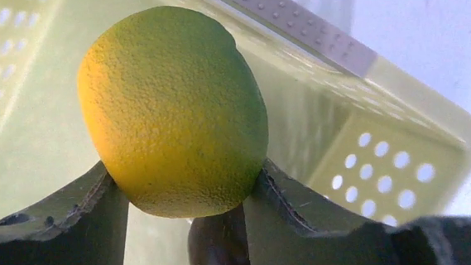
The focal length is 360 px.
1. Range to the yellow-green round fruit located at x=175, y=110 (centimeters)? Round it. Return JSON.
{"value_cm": 10}
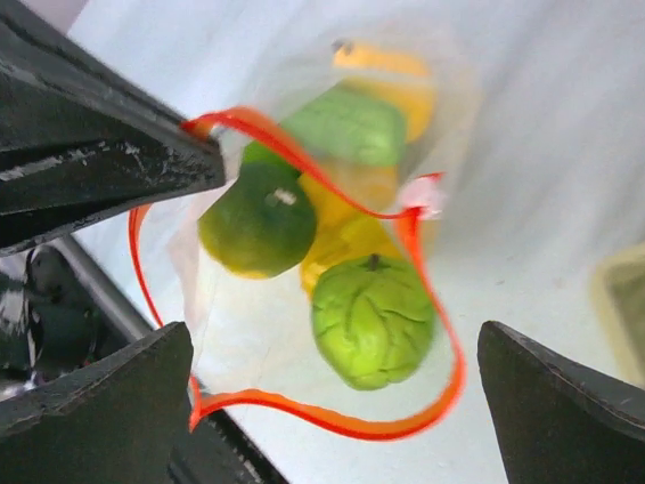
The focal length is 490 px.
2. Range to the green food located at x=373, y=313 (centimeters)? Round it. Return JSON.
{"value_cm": 25}
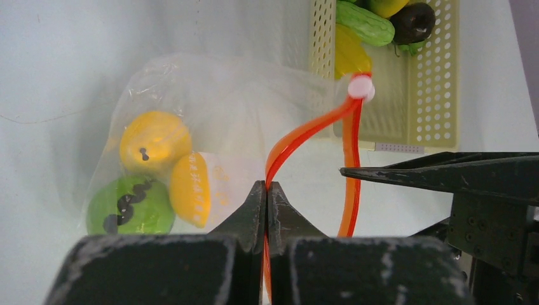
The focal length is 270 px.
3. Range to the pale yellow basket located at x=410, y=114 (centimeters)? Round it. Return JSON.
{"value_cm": 45}
